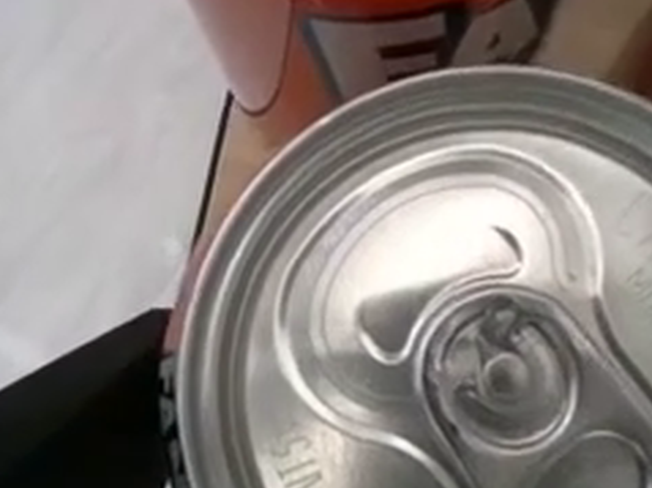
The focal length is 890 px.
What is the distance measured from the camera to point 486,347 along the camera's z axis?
7.9 centimetres

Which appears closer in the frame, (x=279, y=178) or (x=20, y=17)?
(x=279, y=178)

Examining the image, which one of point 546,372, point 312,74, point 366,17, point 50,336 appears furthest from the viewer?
point 50,336

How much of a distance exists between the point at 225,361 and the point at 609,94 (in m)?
0.044

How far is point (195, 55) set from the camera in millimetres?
254

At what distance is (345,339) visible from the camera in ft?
0.265

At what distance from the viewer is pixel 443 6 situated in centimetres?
9.8

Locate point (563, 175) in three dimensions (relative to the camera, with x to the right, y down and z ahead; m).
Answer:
(0.022, -0.006, 0.081)

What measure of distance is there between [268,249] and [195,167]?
170 millimetres

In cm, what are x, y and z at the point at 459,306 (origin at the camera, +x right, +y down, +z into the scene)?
(1.2, 0.6, 8.0)

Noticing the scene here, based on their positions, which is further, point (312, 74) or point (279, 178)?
point (312, 74)

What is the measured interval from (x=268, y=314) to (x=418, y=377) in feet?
0.048

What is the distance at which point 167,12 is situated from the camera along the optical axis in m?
0.257

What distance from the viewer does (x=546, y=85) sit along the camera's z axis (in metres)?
0.083

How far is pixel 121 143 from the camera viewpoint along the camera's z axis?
25.1 cm

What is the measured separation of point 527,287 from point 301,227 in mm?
22

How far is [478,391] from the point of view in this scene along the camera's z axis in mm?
79

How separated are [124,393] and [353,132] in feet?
0.112

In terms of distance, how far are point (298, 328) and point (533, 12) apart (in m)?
0.056

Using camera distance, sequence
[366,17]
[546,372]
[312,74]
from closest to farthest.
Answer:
[546,372], [366,17], [312,74]

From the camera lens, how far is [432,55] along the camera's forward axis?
4.35 inches

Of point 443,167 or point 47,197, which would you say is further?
point 47,197

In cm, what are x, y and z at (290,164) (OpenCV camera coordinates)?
(-0.3, -0.8, 8.4)
